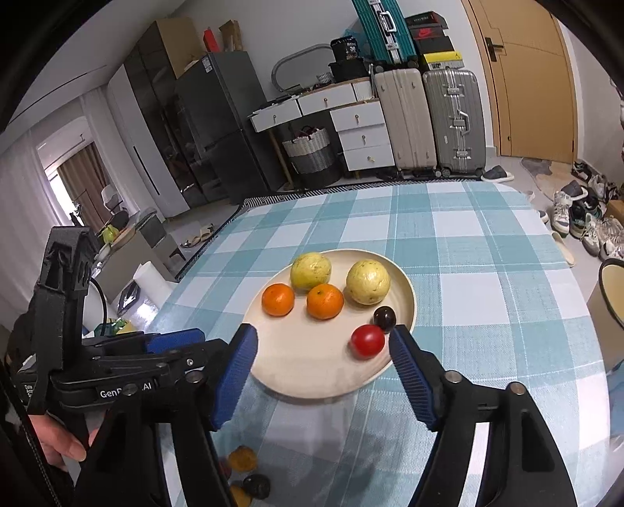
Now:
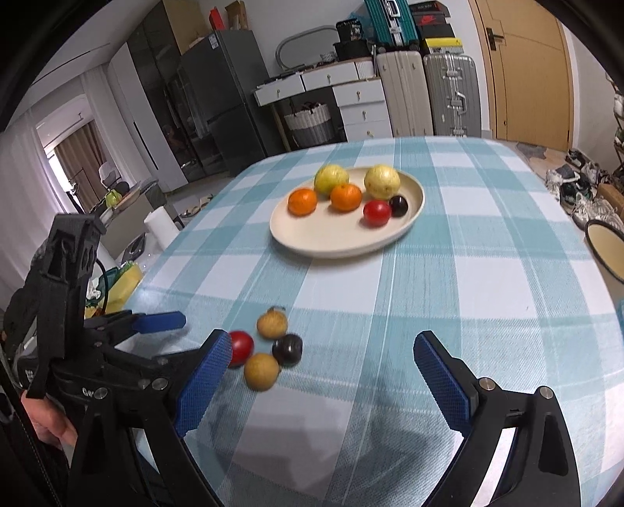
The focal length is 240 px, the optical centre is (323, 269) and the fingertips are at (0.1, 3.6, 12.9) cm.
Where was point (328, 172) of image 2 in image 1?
[305, 266]
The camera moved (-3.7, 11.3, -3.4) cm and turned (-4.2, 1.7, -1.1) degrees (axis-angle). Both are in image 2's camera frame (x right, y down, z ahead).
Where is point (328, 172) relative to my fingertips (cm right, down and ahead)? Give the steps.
Match in image 1: (305, 266)
Lens distortion: too large to triangulate
Estimated depth ≈ 32.3 cm
Right of the camera ≈ 0.8 cm
Down from the camera ≈ -13.9 cm
Offset = (right, down, depth) − fingertips = (0.8, -13.9, 32.3) − (0.1, 3.6, 12.9) = (0.7, -17.5, 19.4) cm
Between the fingers? no
